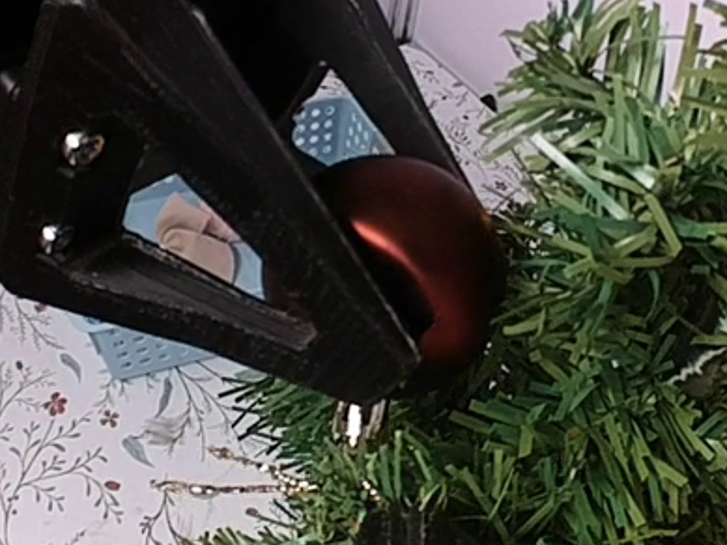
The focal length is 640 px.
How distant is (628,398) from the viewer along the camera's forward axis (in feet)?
0.374

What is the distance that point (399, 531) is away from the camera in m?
0.087

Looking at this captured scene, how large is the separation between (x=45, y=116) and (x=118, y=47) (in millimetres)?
18

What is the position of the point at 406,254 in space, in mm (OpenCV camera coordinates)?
(7, -3, 105)

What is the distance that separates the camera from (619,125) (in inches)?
3.85

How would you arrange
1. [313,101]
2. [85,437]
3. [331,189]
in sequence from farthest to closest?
[313,101] > [85,437] > [331,189]

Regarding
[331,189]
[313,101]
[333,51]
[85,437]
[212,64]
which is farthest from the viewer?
[313,101]

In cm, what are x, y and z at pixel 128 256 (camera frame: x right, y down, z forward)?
(-4.3, -0.2, 11.1)

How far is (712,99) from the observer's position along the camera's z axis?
3.26 inches

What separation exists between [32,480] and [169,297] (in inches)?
15.31

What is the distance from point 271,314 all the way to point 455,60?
31.44 inches

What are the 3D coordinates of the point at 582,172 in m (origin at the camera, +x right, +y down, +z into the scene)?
(0.037, -0.017, 0.104)

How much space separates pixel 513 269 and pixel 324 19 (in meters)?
0.068

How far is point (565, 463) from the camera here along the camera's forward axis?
0.368ft

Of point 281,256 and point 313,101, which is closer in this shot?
point 281,256

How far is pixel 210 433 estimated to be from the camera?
0.452 meters

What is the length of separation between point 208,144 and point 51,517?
0.408 meters

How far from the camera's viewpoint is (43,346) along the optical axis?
476 mm

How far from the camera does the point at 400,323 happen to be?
106 mm

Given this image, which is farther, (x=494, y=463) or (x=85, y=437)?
(x=85, y=437)

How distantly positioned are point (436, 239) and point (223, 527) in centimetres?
36.3

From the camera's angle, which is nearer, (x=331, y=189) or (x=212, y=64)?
(x=212, y=64)

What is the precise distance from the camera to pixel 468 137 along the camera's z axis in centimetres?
72.7
